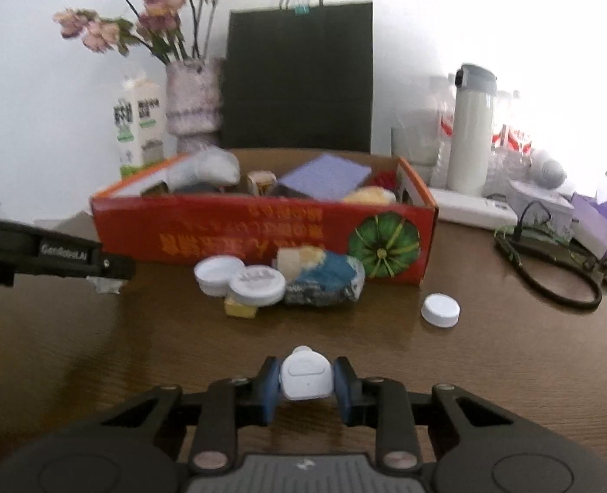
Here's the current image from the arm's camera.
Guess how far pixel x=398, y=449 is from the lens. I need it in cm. Seen from the camera, pixel x=398, y=449 lies at a depth of 5.5 centimetres.
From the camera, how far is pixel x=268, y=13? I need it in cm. From where the picture was taken, pixel x=268, y=13 is about 44.6 centimetres away.
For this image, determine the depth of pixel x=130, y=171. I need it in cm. The camera is separated from pixel x=130, y=171 by 54.3 centimetres.
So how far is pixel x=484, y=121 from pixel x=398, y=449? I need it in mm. The distance of pixel x=484, y=121 from pixel x=398, y=449 is about 478 millimetres.
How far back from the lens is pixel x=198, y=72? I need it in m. Relative to the camera, pixel x=198, y=72 sits at a depth of 0.501 metres.
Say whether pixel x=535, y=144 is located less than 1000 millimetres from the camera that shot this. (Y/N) Y.
